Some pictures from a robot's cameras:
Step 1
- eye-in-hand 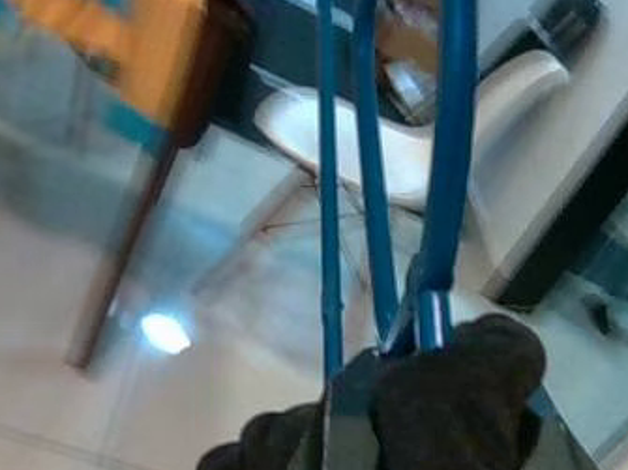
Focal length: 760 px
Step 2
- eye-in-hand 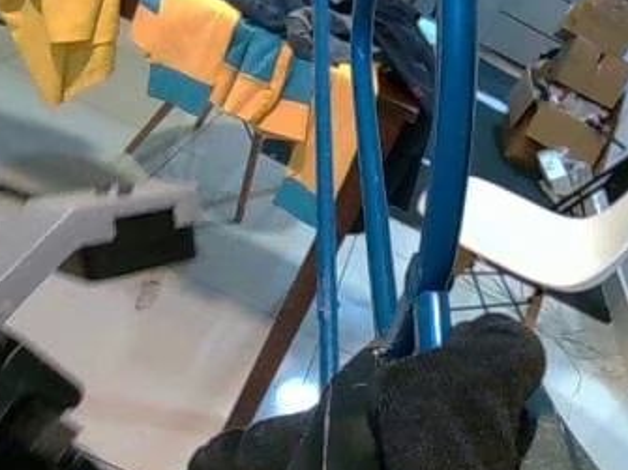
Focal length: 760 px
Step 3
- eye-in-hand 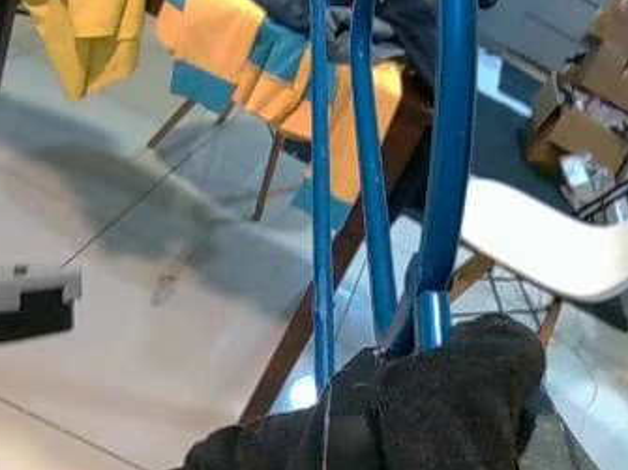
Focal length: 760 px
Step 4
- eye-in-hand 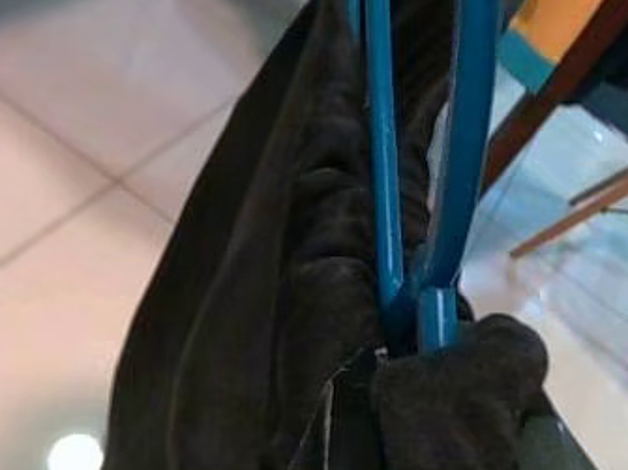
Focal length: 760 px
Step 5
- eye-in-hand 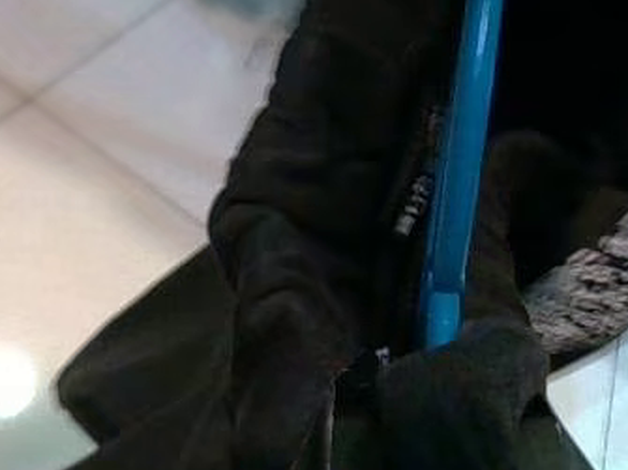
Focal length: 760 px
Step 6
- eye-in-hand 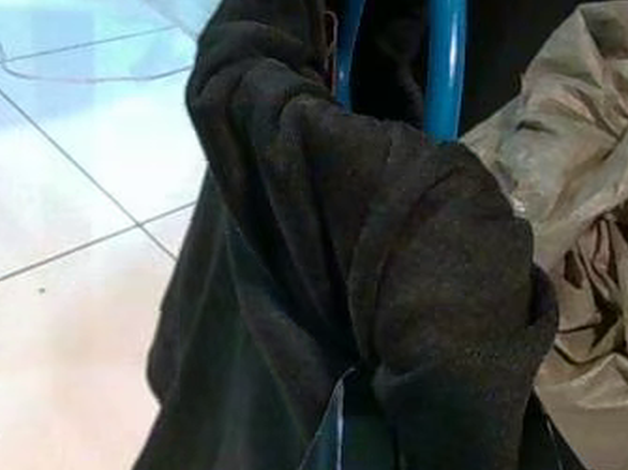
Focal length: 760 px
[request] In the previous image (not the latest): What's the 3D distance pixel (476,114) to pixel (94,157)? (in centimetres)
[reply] 103.2
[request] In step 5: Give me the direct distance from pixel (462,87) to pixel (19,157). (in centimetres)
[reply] 100.7
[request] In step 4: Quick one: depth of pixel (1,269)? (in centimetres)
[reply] 102.7
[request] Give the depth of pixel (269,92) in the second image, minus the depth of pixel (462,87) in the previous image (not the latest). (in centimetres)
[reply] 85.4
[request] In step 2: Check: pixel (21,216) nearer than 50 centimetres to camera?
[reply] yes
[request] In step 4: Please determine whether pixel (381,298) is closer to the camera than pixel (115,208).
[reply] yes
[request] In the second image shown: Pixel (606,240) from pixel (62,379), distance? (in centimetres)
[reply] 130.1
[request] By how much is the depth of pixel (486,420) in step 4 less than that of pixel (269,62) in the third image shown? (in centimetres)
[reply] 88.3
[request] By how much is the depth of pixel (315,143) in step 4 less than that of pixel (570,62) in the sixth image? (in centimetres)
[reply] 73.8
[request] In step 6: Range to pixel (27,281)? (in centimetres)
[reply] 108.7
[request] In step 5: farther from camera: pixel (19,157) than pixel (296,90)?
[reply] yes
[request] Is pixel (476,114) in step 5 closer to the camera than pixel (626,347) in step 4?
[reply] yes
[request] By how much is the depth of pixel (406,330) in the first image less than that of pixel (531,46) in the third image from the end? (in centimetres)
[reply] 83.3
